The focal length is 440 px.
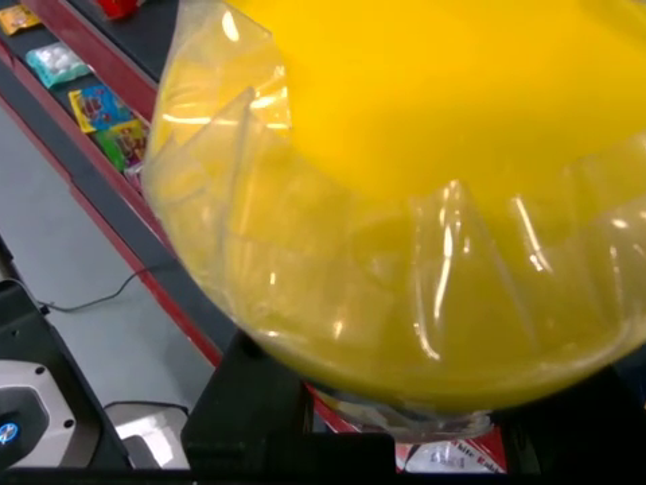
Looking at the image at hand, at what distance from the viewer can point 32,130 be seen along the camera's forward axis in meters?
1.459

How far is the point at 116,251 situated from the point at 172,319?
0.994 ft

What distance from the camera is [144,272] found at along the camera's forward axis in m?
1.255

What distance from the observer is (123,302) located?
1.306 m

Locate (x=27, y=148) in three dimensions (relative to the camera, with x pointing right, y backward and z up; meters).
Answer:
(-0.946, -1.524, 0.302)

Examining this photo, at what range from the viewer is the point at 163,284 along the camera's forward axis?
1.217 m

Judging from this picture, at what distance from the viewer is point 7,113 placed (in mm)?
1555

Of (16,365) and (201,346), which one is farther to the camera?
(201,346)

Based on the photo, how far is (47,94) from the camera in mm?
1005

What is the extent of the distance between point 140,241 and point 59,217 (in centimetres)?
32.7

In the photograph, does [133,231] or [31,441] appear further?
[133,231]

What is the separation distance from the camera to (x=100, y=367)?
1.231 meters

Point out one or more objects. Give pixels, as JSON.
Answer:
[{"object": "film-wrapped yellow lid", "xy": [443, 202]}]

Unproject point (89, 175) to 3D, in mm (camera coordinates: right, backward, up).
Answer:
(-685, -1382, 197)

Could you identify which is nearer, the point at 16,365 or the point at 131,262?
the point at 16,365

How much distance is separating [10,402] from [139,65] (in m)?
0.334

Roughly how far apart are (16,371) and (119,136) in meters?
0.612

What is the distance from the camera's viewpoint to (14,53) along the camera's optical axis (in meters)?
1.075
